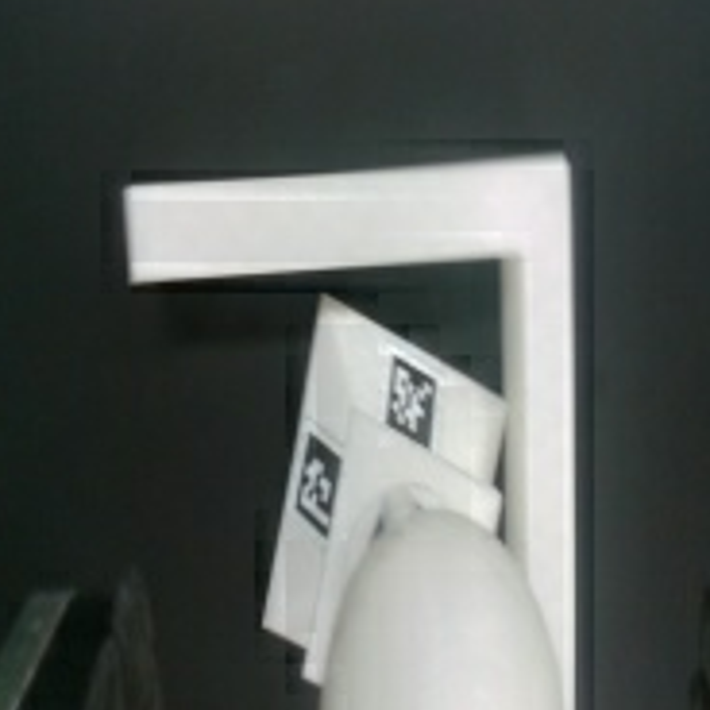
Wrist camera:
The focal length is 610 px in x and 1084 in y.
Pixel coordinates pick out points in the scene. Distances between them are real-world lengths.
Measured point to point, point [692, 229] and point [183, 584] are 9.9 in apart.
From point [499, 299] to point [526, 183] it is 1.5 in.
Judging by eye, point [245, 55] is 10.4 in from the camera.
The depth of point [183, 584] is 10.8 in.
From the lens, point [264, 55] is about 10.4 in away.
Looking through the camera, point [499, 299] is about 10.9 in away.
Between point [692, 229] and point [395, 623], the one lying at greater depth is point [692, 229].
